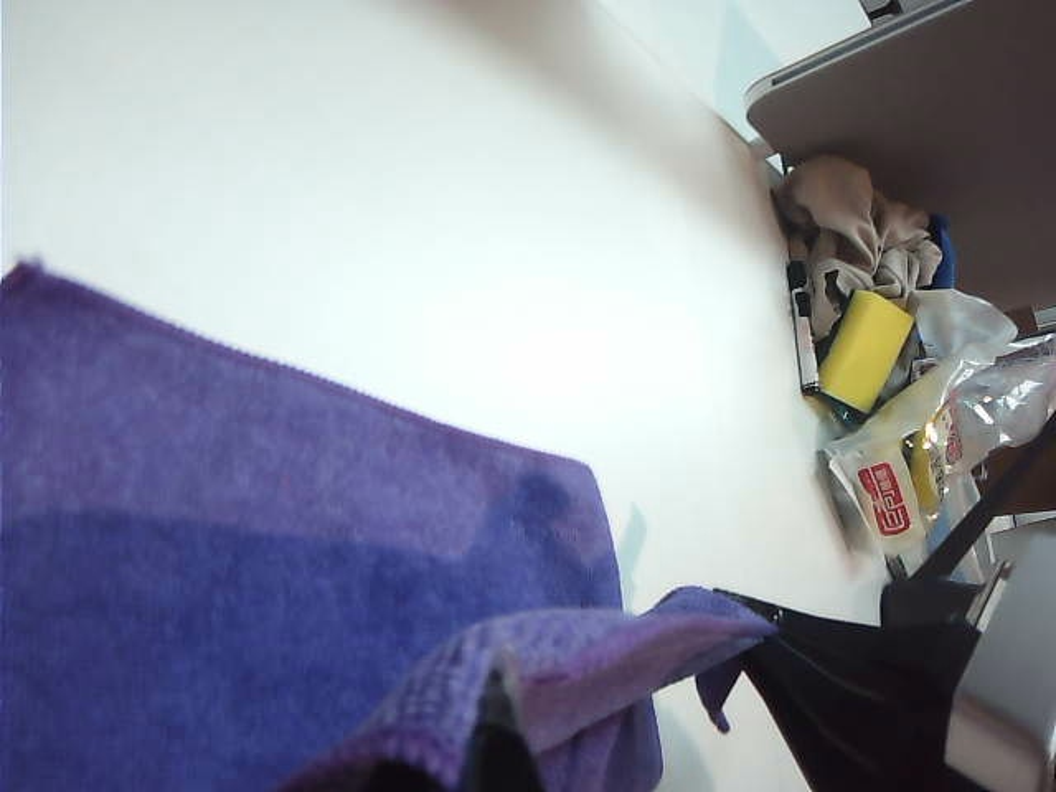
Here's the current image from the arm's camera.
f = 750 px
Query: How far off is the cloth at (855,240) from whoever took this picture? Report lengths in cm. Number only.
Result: 72.3
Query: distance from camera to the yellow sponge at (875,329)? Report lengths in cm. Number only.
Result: 70.3
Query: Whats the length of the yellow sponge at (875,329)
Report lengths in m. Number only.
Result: 0.100
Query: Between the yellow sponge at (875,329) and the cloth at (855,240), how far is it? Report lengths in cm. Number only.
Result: 9.0
